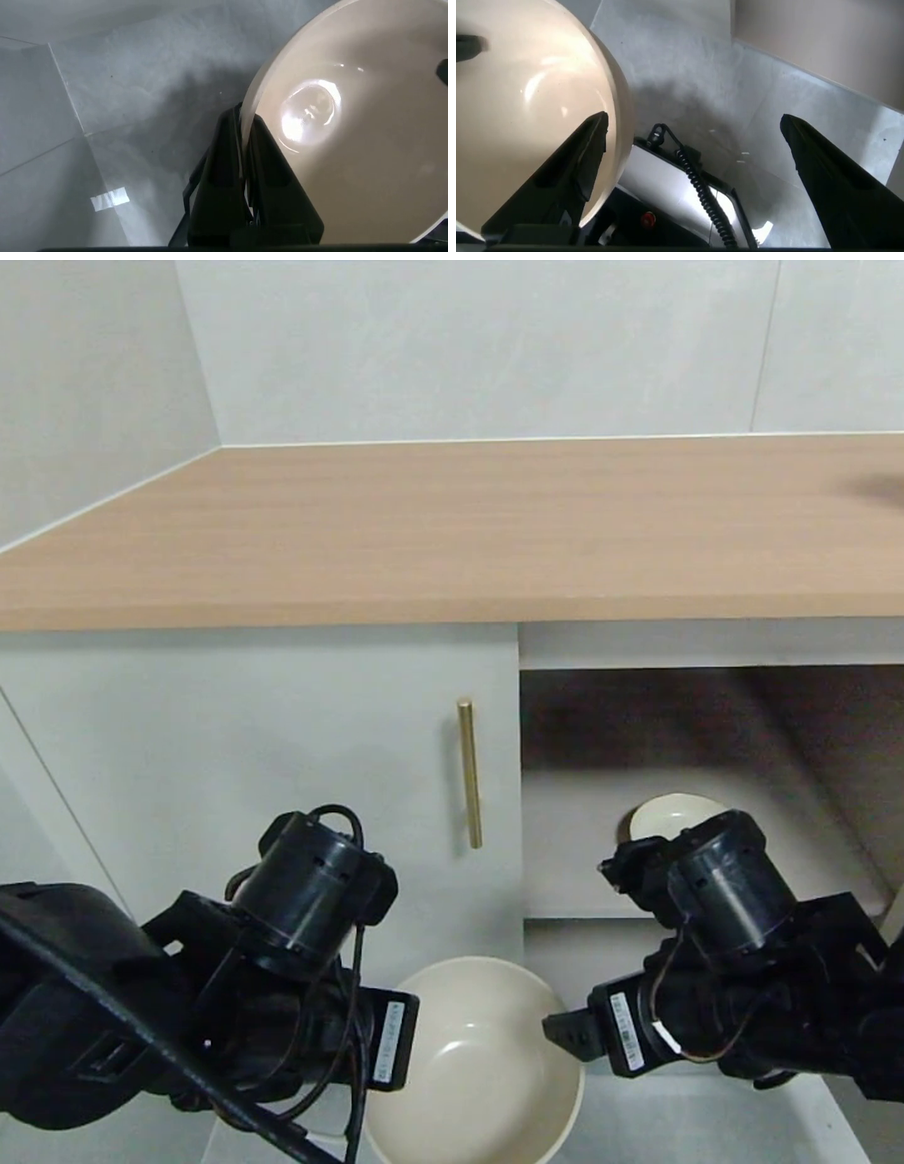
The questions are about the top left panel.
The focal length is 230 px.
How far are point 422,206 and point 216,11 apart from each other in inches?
22.48

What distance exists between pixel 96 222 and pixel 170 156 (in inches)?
9.58

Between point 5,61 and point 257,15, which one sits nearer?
point 5,61

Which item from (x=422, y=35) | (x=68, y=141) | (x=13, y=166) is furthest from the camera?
(x=68, y=141)

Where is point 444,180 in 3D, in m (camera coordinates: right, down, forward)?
(0.146, 0.034, 0.149)

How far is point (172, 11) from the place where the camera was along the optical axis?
53.7 cm

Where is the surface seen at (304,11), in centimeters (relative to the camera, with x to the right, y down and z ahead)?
(21.9, -31.9, 61.1)

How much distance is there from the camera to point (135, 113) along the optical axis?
0.604 meters

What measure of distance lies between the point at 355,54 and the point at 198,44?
48.6cm

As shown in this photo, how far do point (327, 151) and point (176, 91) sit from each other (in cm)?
48.7

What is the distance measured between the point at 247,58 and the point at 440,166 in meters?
0.521

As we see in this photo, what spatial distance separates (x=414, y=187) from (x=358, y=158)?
0.039 m

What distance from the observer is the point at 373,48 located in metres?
0.154

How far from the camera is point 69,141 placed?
0.534m

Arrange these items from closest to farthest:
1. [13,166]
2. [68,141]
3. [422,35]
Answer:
[422,35], [13,166], [68,141]

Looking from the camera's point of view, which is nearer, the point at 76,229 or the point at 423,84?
the point at 423,84

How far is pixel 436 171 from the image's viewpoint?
0.153 meters

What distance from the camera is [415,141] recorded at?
163 millimetres

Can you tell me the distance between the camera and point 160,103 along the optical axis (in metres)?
0.609

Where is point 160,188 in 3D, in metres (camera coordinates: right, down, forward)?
(-0.188, 0.176, 0.676)

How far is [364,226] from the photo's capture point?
0.155 metres

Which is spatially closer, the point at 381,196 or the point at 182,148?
the point at 381,196

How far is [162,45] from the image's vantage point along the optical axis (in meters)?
0.573
